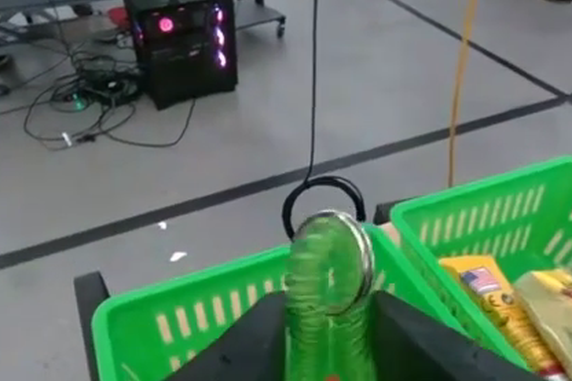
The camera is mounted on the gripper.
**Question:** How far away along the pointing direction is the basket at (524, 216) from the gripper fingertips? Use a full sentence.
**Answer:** In the gripper's forward direction, the gap from the tips to the basket at (524, 216) measures 12.4 cm.

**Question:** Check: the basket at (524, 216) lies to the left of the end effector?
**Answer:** Nope.

